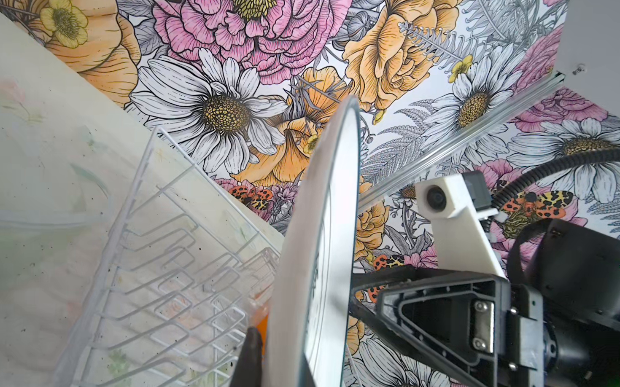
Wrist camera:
| measured depth of the spot at pixel (6,325) (mm) | 180 |
| depth margin the spot at pixel (28,10) over the spot at pixel (524,332) (mm) | 133 |
| 3D dist the spot at pixel (484,331) to the spot at pixel (28,10) (mm) | 607 |
| the spot at pixel (361,9) camera range (mm) | 557 |
| the spot at pixel (485,132) z-depth (mm) | 972 |
| depth to the spot at pixel (483,305) (mm) | 203 |
